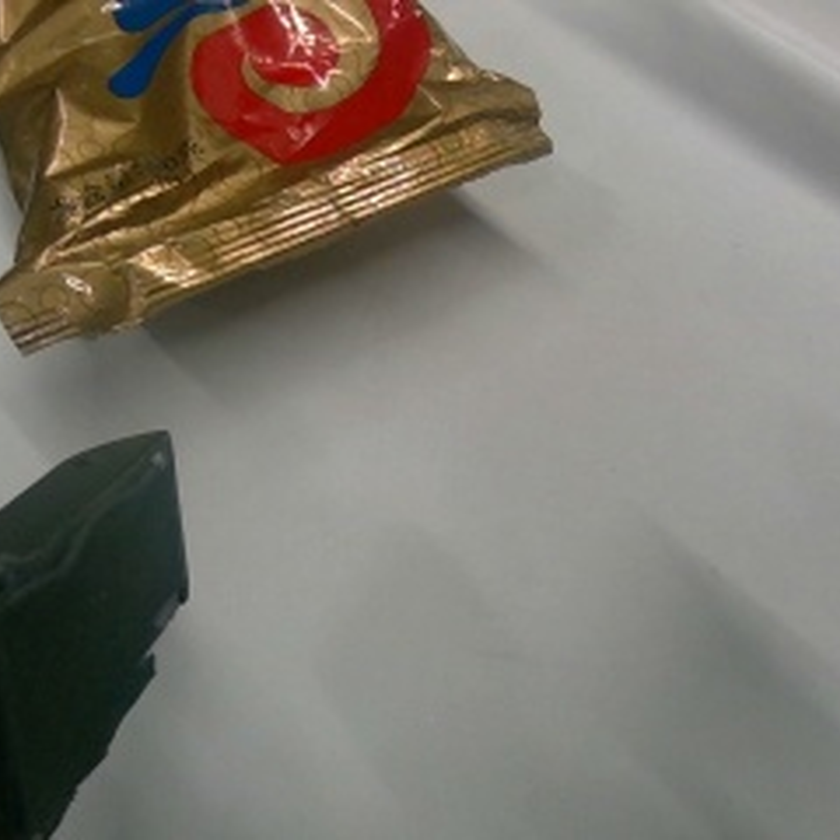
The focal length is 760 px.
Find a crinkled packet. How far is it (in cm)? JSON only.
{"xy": [218, 127], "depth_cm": 12.6}
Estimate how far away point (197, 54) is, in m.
0.129
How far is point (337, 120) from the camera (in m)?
0.128
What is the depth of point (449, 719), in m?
0.116
